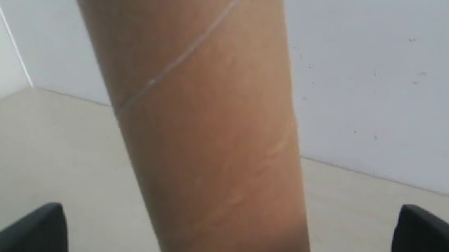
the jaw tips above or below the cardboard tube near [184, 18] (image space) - Below
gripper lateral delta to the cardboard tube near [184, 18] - Left 1.0cm
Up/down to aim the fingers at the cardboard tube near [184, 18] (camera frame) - Up
